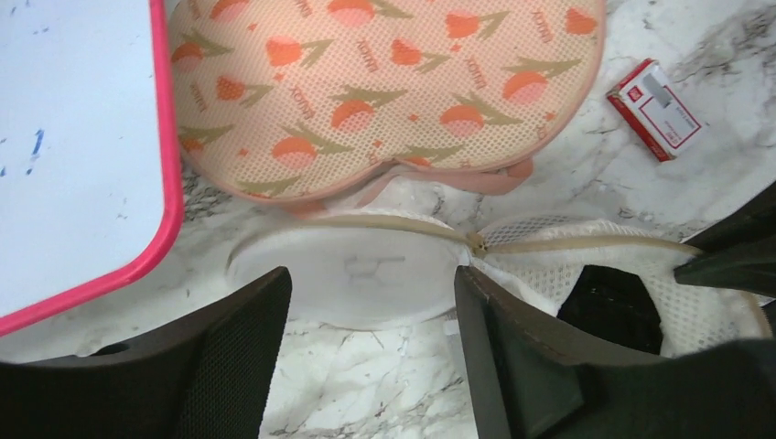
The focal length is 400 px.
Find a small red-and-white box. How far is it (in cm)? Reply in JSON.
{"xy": [666, 125], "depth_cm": 29.9}
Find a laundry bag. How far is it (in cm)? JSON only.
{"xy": [335, 91], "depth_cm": 26.4}
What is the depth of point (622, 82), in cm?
29.9
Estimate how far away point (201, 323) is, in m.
0.089
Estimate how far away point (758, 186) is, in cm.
31.6
